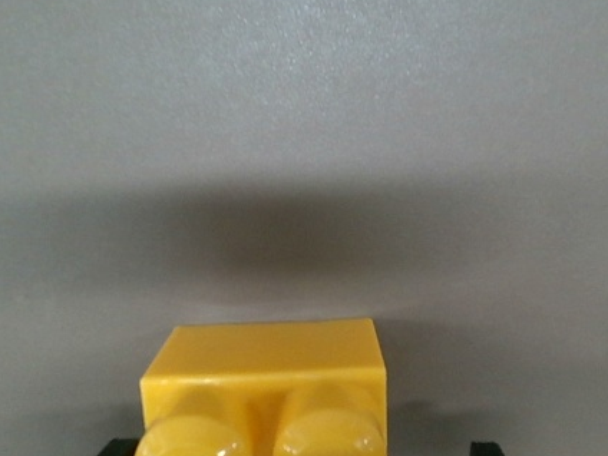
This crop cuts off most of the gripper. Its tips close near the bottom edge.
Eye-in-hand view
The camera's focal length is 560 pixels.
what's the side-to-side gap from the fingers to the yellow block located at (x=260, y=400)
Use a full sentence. The left/right gap between the gripper fingers and the yellow block located at (x=260, y=400) measures 0.011 meters to the left.
